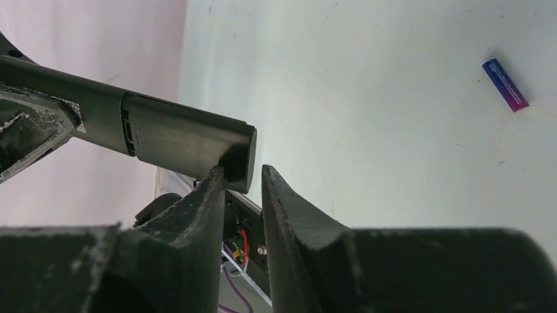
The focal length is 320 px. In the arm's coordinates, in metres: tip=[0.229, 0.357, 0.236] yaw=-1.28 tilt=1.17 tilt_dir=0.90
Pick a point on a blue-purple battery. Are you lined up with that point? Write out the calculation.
Blue-purple battery: at (514, 98)
Where the gripper would land if lowered vertically: (243, 172)
Gap right in the image ~ 0.049 m
Gap up in the image ~ 0.043 m
Image right, in the arm's axes = (cos(yaw), sin(yaw)) = (cos(-1.28), sin(-1.28)) = (0.287, -0.958)
Image up, in the arm's axes = (-sin(yaw), cos(yaw)) = (0.958, 0.287)
Move = gap right * image right + gap up * image up = 0.049 * (0.287, -0.958) + 0.043 * (0.958, 0.287) = (0.055, -0.035) m
Target = tip + move = (0.229, 0.357) + (0.055, -0.035) = (0.284, 0.322) m
Distance to move = sqrt(0.055**2 + (-0.035)**2) = 0.065 m
Lined up (within 0.02 m)? 0.065 >= 0.02, so no
